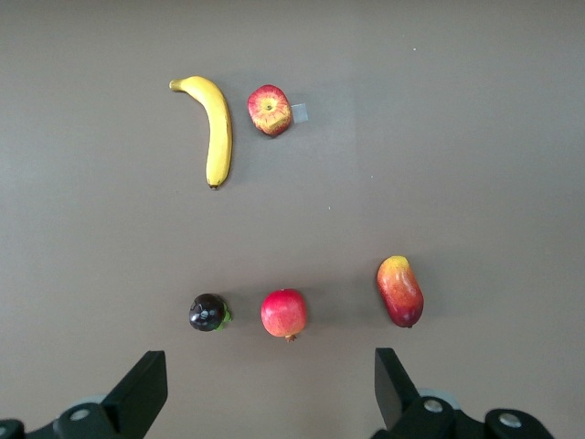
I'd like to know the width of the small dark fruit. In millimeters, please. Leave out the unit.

72

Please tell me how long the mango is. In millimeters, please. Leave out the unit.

114

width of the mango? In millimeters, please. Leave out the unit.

63

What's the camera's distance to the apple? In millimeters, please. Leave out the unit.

536

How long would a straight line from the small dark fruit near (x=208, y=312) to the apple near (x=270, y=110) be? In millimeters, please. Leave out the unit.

337

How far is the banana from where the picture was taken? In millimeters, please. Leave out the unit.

572

